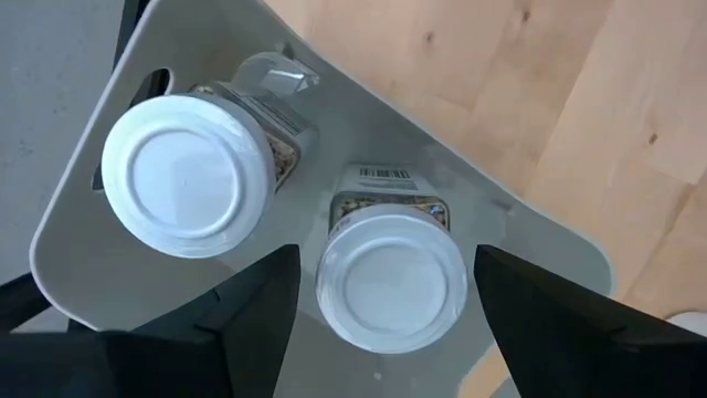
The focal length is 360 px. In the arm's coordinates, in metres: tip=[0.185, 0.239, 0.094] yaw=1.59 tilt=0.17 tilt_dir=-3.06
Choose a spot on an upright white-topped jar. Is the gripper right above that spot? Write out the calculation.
Upright white-topped jar: pixel (391, 275)
Spot straight below the gripper: (389, 265)
Gap right in the image ≈ -0.001 m
Gap up in the image ≈ 0.002 m
Image right, in the arm's axes = (cos(yaw), sin(yaw)) = (cos(1.59), sin(1.59)) = (-0.019, 1.000)
Image up, in the arm's axes = (-sin(yaw), cos(yaw)) = (-1.000, -0.019)
Move = gap right × image right + gap up × image up = -0.001 × (-0.019, 1.000) + 0.002 × (-1.000, -0.019) = (-0.002, -0.001) m
Goal = tip + move = (0.185, 0.239) + (-0.002, -0.001) = (0.183, 0.238) m
Distance to move = √((-0.002)² + (-0.001)²) = 0.002 m
Lined up (within 0.02 m)? 0.002 < 0.02, so yes
